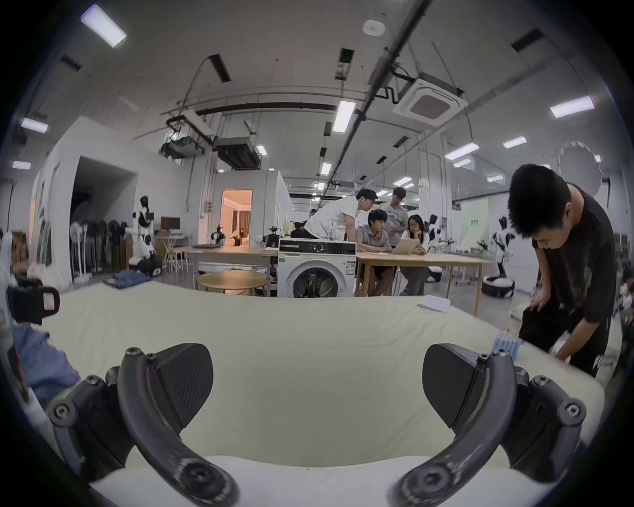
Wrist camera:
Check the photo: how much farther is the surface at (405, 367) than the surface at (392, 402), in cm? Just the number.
10

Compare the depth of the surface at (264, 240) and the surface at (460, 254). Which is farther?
surface at (460, 254)

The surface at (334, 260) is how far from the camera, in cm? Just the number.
137

